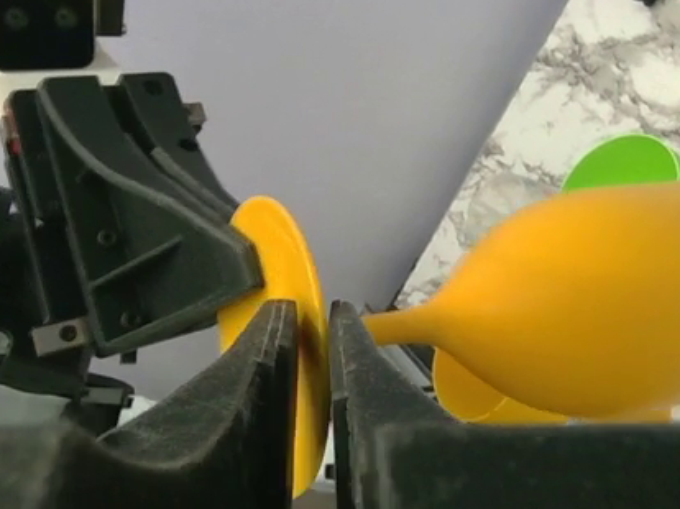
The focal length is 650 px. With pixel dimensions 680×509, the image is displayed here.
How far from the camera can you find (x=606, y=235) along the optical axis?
0.615 feet

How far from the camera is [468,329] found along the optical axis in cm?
18.3

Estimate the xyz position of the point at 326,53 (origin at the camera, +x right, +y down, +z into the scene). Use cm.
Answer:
(-1.6, -22.8, 72.2)

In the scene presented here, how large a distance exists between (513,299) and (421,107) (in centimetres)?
63.8

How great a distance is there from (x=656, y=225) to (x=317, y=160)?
1.956 feet

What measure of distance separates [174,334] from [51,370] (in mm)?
166

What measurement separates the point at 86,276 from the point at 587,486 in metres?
0.21

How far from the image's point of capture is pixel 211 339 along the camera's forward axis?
114mm

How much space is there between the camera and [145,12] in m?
0.64

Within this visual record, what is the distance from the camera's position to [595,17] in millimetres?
697

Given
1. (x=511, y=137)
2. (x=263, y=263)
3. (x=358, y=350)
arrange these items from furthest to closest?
1. (x=511, y=137)
2. (x=263, y=263)
3. (x=358, y=350)

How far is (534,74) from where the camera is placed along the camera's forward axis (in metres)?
0.75

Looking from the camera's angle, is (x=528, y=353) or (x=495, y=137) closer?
(x=528, y=353)

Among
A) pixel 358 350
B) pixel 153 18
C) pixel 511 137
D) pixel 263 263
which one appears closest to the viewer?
pixel 358 350

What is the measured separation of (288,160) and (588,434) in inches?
28.87

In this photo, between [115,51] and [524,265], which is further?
[115,51]

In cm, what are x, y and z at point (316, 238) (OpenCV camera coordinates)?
(-3.0, -2.0, 80.7)

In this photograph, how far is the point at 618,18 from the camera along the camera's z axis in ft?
2.19

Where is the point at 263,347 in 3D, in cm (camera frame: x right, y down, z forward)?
(-1.4, 1.6, 11.5)

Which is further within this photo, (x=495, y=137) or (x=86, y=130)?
(x=495, y=137)

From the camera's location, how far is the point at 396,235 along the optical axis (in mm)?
845

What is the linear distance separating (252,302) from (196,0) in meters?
0.56

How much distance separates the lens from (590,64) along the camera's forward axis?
0.68m
